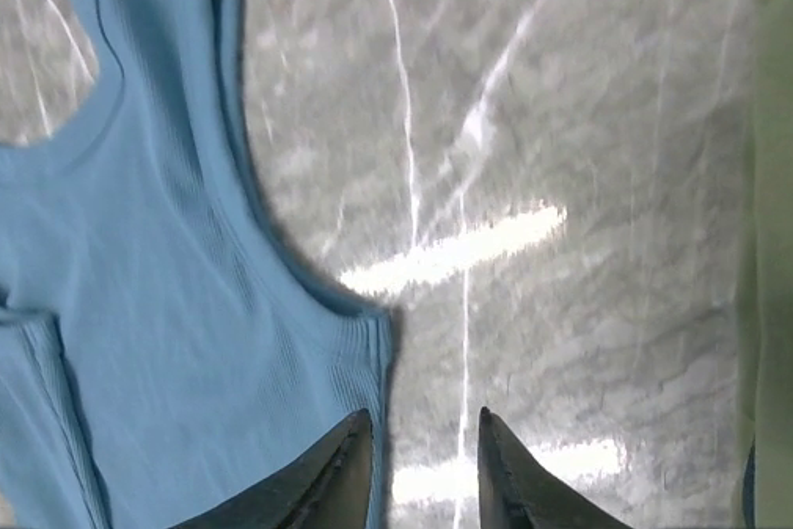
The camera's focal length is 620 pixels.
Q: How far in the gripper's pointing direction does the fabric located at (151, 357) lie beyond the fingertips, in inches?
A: About 4.3in.
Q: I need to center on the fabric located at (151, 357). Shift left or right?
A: Going by the photo, left.
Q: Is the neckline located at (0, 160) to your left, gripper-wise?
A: yes
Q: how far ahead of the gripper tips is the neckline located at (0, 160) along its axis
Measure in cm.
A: Around 19.8cm forward.
